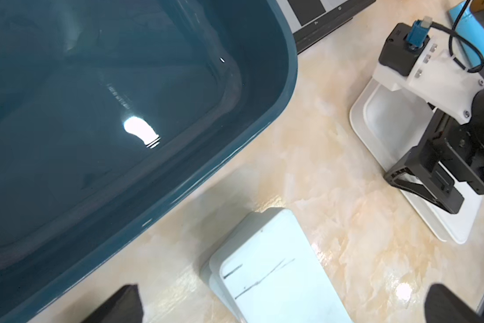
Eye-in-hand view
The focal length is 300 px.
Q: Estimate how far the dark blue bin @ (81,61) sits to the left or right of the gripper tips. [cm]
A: Estimate: 13.8 cm to the left.
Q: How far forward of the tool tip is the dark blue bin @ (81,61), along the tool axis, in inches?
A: 5.4 in ahead.
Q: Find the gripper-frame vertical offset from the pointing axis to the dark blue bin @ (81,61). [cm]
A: It's 3.9 cm up in the gripper's frame.
